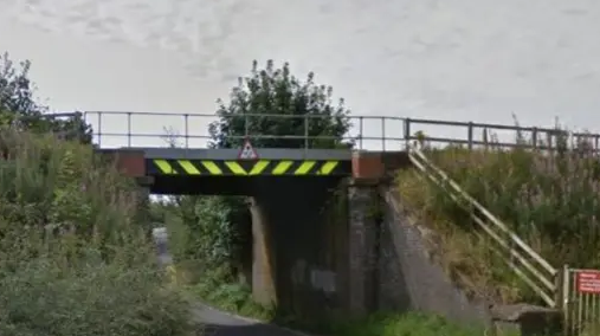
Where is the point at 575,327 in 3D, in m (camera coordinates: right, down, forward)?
(4.37, 2.52, 14.22)

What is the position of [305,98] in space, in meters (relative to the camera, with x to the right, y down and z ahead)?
(0.20, -2.37, 30.58)

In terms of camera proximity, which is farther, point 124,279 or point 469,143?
point 469,143

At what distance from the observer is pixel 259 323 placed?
1041 inches

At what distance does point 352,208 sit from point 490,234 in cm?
477

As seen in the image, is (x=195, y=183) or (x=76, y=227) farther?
(x=195, y=183)

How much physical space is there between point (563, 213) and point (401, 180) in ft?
13.3

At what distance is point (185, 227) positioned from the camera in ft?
130

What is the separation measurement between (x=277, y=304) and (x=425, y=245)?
387 inches

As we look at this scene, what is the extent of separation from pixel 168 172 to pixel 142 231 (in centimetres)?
741

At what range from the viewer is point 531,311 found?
14315 mm

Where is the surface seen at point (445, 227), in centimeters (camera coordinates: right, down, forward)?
(296, 122, 1821)

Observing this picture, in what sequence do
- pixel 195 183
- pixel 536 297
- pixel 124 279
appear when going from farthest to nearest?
pixel 195 183 → pixel 536 297 → pixel 124 279

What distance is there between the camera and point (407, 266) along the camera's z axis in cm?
1932

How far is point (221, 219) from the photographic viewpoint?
33.8 metres

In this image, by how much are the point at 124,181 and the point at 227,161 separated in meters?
3.71

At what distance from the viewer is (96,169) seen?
52.6 ft

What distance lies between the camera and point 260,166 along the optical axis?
20.7 m

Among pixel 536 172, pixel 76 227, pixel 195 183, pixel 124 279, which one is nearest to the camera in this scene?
pixel 124 279

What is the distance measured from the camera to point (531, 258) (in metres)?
16.0

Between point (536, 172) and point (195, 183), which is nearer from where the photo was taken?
point (536, 172)

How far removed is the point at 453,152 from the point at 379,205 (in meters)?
2.13

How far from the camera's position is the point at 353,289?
21.2 metres
